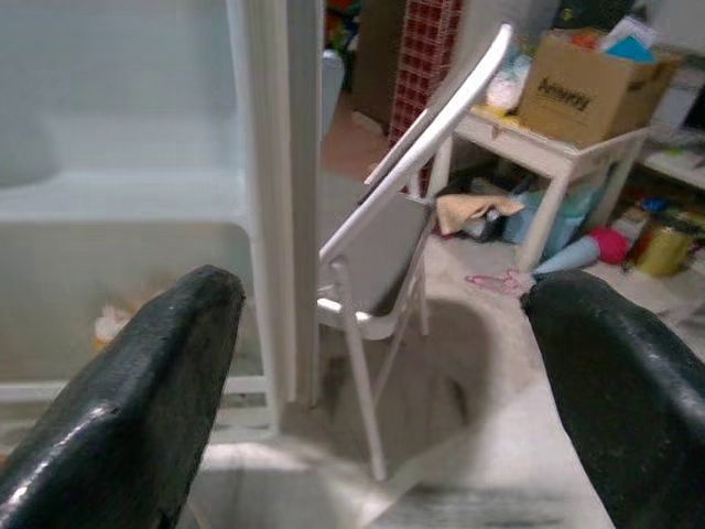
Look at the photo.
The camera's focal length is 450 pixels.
The white folding chair @ <408, 219> is at a depth of 824 mm.
In camera coordinates, the spot at <111, 205> has a depth of 383 mm.
The difference in camera distance, the spot at <370, 287> minus the spot at <234, 326>, is 578 mm.
A string stretched from the white folding chair @ <408, 219> to the spot at <129, 344> would measure 775 mm.
The spot at <643, 69> lies at roughly 1159 mm from the camera.
Measured point to point, the spot at <234, 326> and the spot at <111, 205> are 347 mm apart.
